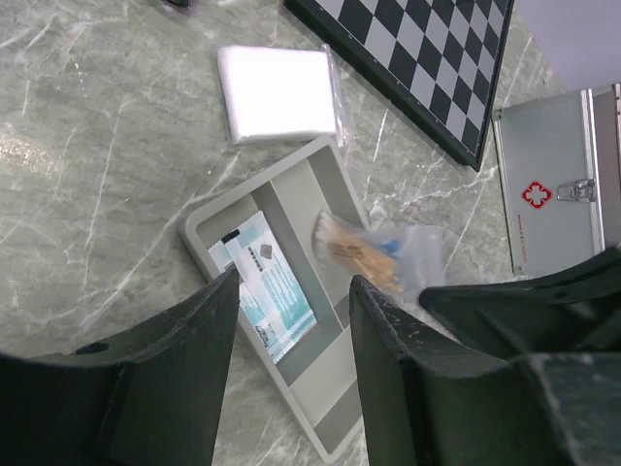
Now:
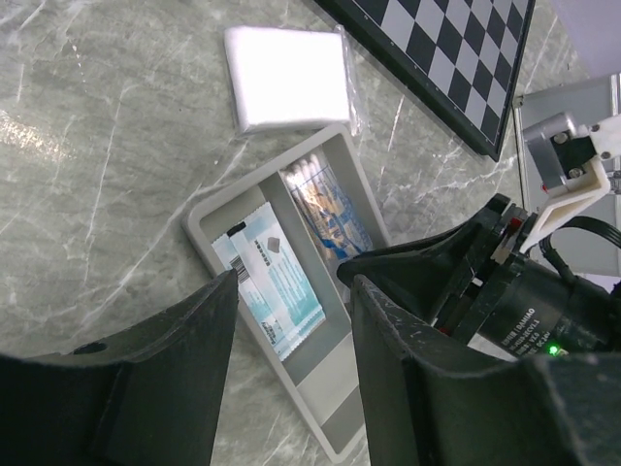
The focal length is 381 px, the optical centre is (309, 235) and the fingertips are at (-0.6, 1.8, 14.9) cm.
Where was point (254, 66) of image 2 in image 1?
[246, 82]
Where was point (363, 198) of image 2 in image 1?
[350, 206]
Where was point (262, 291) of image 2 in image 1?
[255, 296]
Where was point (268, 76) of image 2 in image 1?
[258, 91]
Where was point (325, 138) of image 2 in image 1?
[314, 149]
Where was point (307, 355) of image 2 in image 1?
[298, 358]
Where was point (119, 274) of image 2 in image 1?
[117, 278]
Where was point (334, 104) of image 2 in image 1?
[321, 117]
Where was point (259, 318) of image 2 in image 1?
[253, 322]
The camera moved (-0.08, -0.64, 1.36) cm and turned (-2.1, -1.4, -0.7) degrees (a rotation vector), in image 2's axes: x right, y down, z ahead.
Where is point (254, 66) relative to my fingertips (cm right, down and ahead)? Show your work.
Same point in image 1: (246, 82)
Lens distortion: small
Corrected for the turn = (246, 82) rotated by (2.1, 1.4, 0.7) degrees = (257, 65)
Shift in x = 257 - 254 = 3 px, too small to triangulate
Depth by eye ~ 25.8 cm
Right of the camera = (x - centre x) * depth / focal length = (254 - 309) * 25.8 / 381 = -3.7 cm
Down from the camera = (y - centre y) * depth / focal length = (66 - 235) * 25.8 / 381 = -11.4 cm
From the fingertips = (right, down, depth) - fingertips = (-3.7, -11.4, 25.8) - (-0.6, 1.8, 14.9) = (-3.1, -13.2, 10.9) cm
Between the fingers? no
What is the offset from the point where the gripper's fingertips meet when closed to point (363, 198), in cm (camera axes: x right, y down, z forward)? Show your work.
Same point in image 1: (350, 206)
Lens distortion: small
Corrected for the turn = (350, 206) rotated by (2.1, 1.4, 0.7) degrees = (360, 192)
Shift in y = 192 - 198 = -6 px, too small to triangulate
Depth by eye ~ 31.0 cm
Right of the camera = (x - centre x) * depth / focal length = (363 - 309) * 31.0 / 381 = 4.4 cm
Down from the camera = (y - centre y) * depth / focal length = (198 - 235) * 31.0 / 381 = -3.0 cm
From the fingertips = (right, down, depth) - fingertips = (4.4, -3.0, 31.0) - (-0.6, 1.8, 14.9) = (5.0, -4.8, 16.1) cm
Between the fingers? no
